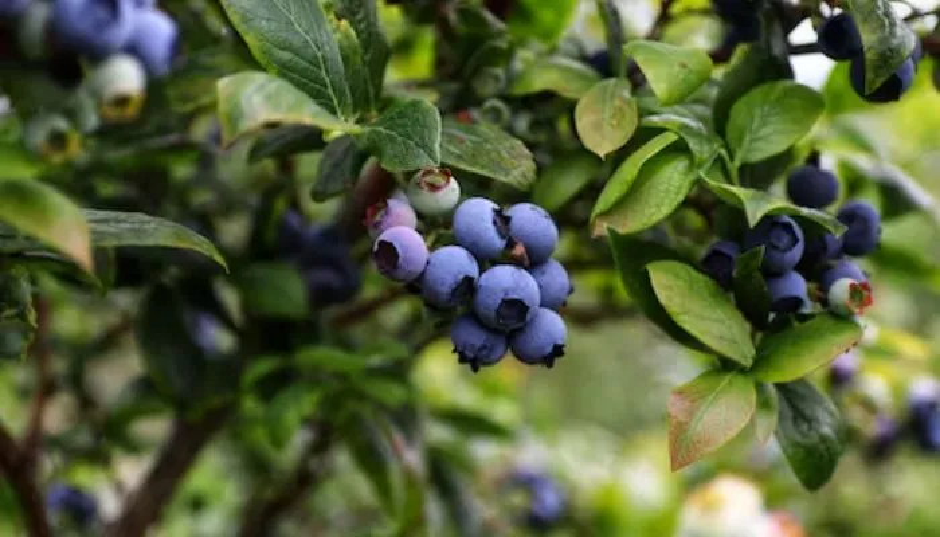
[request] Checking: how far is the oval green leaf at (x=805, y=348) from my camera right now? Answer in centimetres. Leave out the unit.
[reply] 45.5
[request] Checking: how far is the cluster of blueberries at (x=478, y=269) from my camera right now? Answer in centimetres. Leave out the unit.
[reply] 43.6
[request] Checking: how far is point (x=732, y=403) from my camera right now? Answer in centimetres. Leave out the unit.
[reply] 44.6
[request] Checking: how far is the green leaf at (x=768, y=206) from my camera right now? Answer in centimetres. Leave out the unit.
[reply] 44.3
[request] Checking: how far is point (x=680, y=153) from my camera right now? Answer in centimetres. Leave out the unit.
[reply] 46.0
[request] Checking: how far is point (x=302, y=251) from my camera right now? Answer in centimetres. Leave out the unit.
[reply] 63.9
